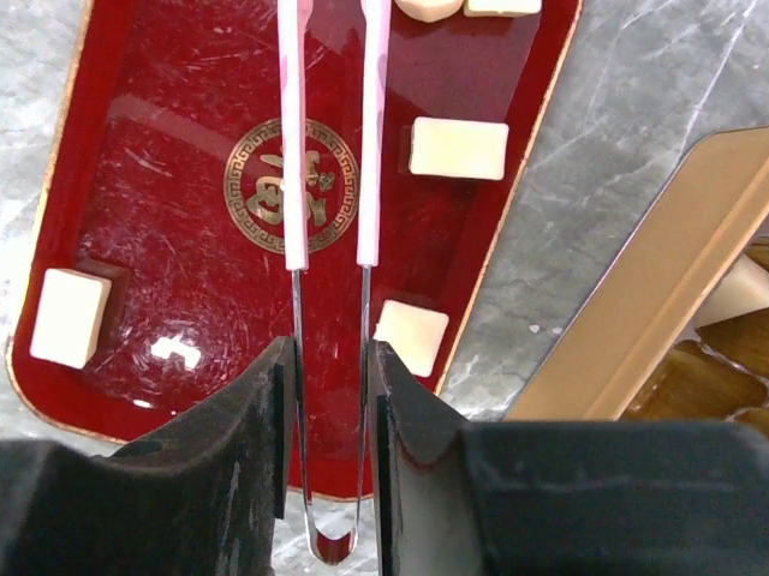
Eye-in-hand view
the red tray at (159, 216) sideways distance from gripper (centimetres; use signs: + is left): 7.4
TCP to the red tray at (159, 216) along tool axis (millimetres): 76
